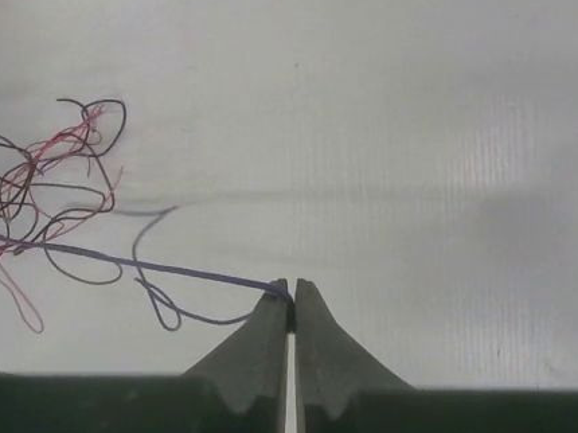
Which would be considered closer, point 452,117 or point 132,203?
point 452,117

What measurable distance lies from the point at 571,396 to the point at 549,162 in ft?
0.876

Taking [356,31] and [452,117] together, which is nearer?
[452,117]

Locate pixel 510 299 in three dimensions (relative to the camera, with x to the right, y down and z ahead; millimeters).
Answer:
(122, 45, 283)

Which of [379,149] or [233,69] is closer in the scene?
[379,149]

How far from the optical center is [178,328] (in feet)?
1.320

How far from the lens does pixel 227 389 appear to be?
7.0 centimetres

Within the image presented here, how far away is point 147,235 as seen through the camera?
0.405 metres

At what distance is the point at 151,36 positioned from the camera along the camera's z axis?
380 millimetres

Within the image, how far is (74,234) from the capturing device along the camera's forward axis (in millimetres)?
444

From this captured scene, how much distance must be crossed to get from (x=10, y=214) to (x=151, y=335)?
7.38 inches

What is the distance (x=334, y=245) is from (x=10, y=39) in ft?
1.122

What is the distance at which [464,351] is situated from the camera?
29.9 centimetres

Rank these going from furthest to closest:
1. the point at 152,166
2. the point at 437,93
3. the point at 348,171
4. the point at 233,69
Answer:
the point at 152,166, the point at 233,69, the point at 348,171, the point at 437,93

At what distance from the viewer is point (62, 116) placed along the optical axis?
43.2cm

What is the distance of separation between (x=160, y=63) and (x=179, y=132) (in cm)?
5.2

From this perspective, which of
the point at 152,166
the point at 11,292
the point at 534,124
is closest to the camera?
the point at 534,124

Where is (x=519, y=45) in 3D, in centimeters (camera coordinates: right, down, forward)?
(12.0, -8.9, 26.9)

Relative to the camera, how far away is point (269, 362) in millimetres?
84

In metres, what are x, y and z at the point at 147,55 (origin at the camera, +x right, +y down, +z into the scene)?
(-0.104, -0.118, 0.384)

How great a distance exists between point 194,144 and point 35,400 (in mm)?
352

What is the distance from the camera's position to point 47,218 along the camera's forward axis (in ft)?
1.499

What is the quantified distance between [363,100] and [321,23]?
0.055m
